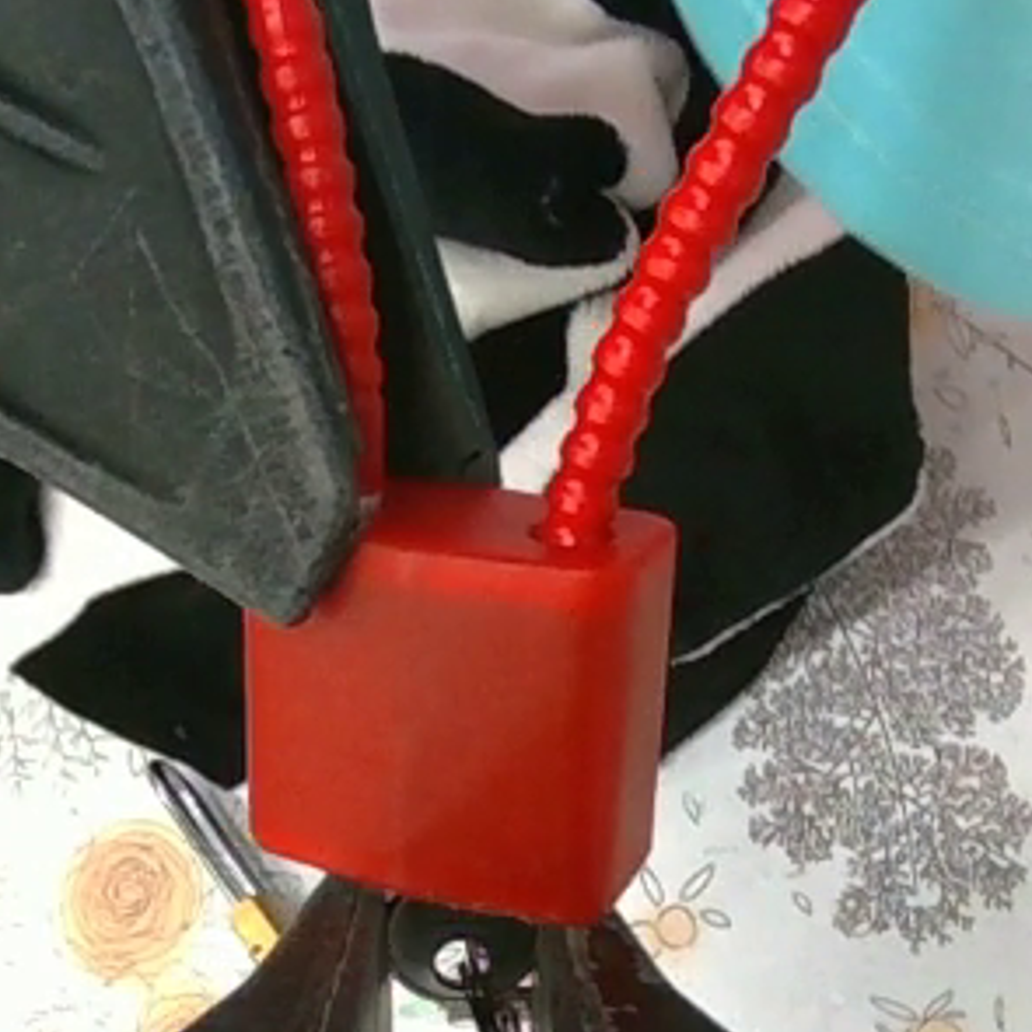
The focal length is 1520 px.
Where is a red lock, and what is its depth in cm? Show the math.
Location: (463, 683)
Edge pixels: (427, 900), (481, 487)
Size in pixels = √((481 - 427)² + (900 - 487)²) = 417 px
Physical size ≈ 3.4 cm
Distance = focal length × physical size / size in pixels = 1520 × 3.4 / 417 = 12.4 cm
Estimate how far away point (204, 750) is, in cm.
34.6
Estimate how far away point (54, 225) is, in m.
0.116
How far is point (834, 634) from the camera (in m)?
0.351
